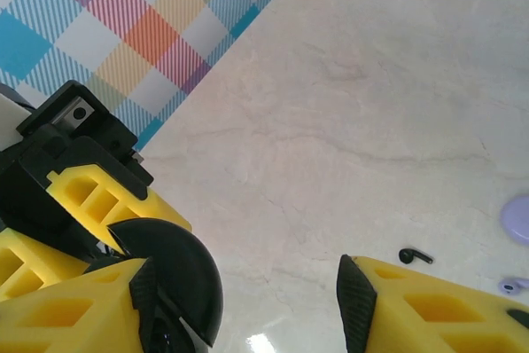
[request] Along the image's horizontal axis, which side of the jaws does the black earbud located at x=414, y=253 fall on?
[reply] right
[request] are your jaws right of the lavender earbud located at x=513, y=286? True or false?
[reply] false
[request] Does a forward move of 10in leave the gripper's fingertips short of the lavender earbud located at x=513, y=286? True or false?
[reply] false
[request] Up or down: which image direction moves the gripper away from the lavender earbud located at x=513, y=286?
[reply] up
